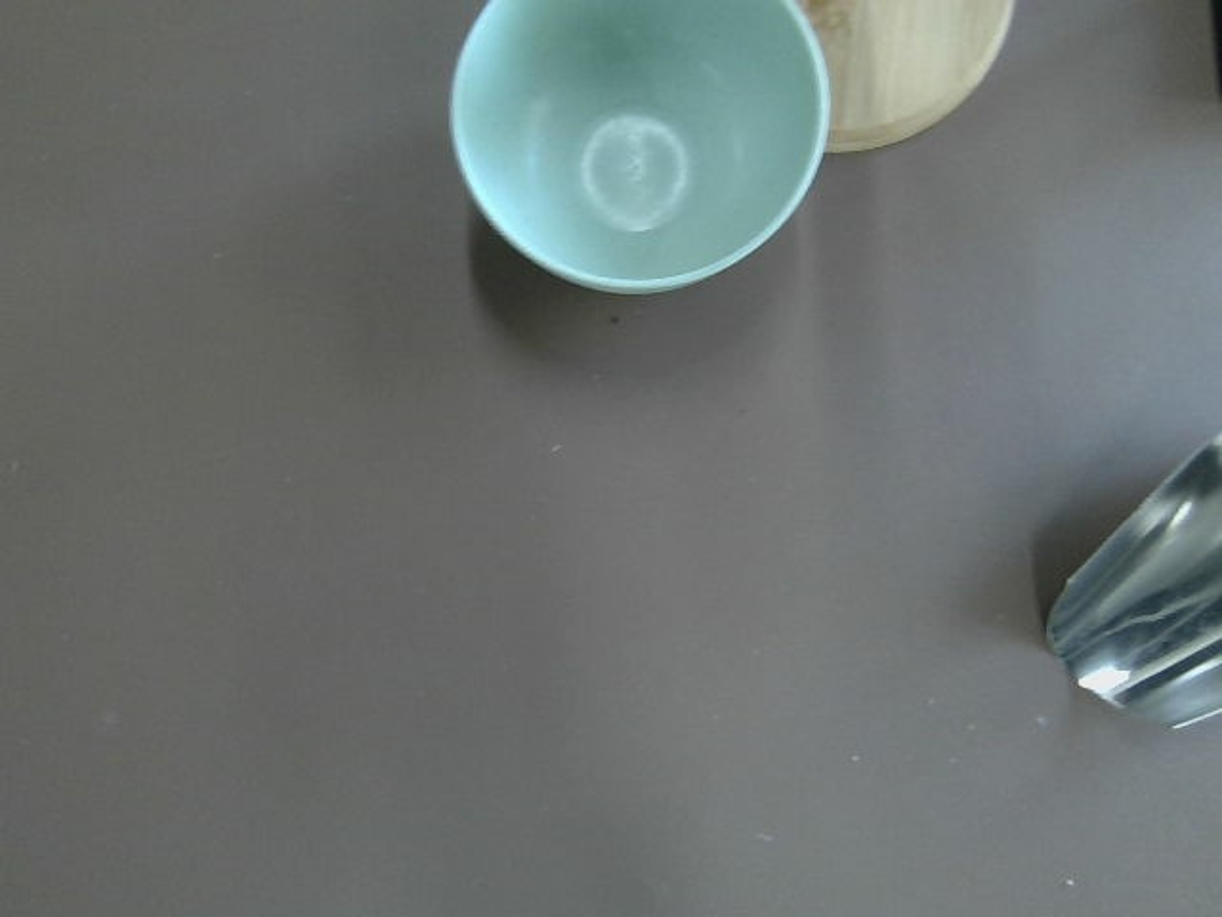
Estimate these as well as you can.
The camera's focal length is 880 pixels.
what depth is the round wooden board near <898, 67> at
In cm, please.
36.5
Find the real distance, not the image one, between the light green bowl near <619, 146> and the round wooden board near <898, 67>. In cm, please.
12.0
